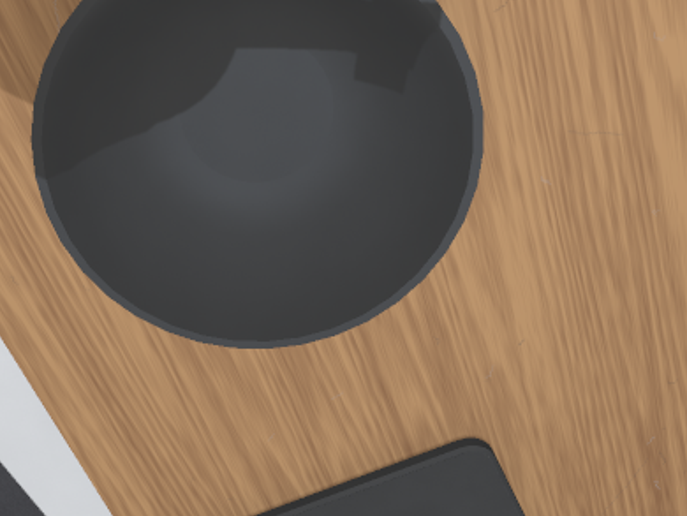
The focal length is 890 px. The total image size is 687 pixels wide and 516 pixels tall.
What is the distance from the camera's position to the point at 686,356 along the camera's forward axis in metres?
0.37

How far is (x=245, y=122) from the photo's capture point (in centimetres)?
30.2

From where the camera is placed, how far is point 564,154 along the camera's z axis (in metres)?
0.32

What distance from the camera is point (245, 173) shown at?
0.31m

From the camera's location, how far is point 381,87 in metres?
0.29

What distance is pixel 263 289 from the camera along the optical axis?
30.6cm

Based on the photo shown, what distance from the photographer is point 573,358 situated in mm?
365

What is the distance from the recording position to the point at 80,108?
0.886 feet
